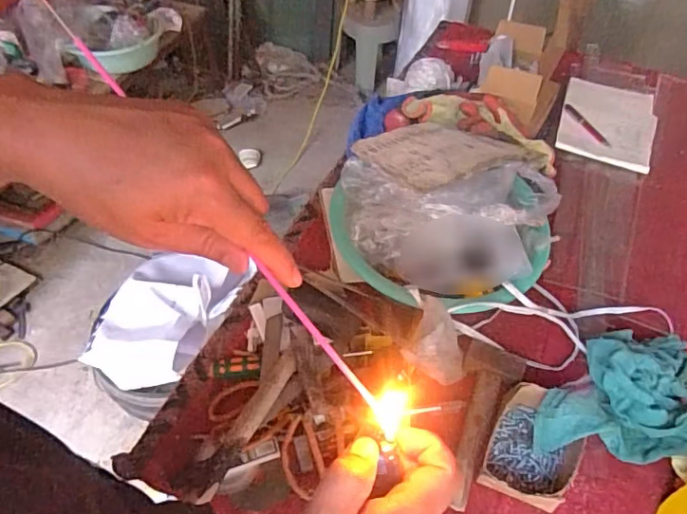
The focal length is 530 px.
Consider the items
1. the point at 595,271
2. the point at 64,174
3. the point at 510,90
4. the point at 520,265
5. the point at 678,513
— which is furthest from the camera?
the point at 510,90

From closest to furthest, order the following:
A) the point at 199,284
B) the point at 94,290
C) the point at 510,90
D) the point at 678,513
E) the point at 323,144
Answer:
the point at 678,513 → the point at 510,90 → the point at 199,284 → the point at 94,290 → the point at 323,144

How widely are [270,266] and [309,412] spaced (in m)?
0.339

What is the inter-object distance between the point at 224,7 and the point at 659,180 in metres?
2.131

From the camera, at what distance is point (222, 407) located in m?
0.689

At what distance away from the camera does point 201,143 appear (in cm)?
32.8

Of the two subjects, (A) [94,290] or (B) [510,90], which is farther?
(A) [94,290]

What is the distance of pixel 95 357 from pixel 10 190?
45.42 inches

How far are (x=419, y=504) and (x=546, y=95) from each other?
3.239ft

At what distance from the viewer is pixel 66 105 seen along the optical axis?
313mm

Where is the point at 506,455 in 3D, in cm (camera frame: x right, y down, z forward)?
(20.2, 24.7, 64.2)

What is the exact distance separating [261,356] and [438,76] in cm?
67.4

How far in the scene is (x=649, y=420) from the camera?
0.647 metres

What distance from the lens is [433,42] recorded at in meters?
1.328

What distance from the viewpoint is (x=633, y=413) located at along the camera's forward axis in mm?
652

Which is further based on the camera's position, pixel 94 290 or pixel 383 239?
pixel 94 290

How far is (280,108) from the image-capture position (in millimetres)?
2589

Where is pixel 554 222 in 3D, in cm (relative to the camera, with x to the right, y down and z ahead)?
(36.5, -5.9, 90.9)

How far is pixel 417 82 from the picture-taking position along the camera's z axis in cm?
107.9

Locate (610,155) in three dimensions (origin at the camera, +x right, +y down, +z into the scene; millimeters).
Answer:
(520, -198, 1027)

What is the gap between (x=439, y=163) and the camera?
0.802 metres

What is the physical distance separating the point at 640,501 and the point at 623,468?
40 mm

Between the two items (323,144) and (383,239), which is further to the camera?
(323,144)
